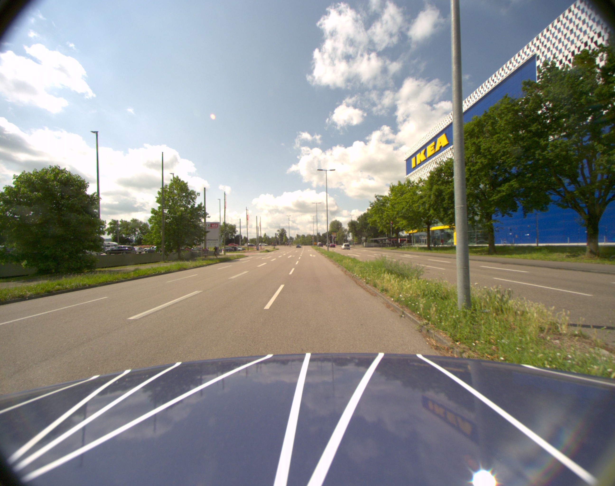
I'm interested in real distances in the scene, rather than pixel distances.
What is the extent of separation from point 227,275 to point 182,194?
64.0ft

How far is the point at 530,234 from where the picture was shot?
34725 millimetres

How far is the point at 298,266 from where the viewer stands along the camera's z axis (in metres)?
16.3

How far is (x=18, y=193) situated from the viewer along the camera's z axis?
11.9m

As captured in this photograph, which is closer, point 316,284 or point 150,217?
point 316,284

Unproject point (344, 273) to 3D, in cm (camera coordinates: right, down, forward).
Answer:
(193, 152, 1175)

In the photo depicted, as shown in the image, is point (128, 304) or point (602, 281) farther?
point (602, 281)

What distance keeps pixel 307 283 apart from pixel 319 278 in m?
1.17

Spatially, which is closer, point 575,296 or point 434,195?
point 575,296

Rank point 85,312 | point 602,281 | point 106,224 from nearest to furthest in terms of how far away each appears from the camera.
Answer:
1. point 85,312
2. point 602,281
3. point 106,224

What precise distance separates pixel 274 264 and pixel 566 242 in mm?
40426

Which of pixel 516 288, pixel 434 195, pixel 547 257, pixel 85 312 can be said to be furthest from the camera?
pixel 434 195

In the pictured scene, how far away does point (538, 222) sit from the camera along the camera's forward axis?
33.5m

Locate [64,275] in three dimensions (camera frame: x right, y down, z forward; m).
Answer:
(-14.83, 1.80, 13.12)

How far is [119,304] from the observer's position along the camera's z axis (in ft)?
22.8

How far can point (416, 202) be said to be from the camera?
3309 centimetres

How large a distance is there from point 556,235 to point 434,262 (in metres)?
27.9

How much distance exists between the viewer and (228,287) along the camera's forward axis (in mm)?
8925

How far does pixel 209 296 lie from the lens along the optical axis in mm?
7577

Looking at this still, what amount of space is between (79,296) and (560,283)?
19.1 meters

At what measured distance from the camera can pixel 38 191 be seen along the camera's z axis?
12.1 meters

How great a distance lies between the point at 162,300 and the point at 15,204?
13428 mm

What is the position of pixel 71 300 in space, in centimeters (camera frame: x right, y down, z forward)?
(-862, 198, 786)
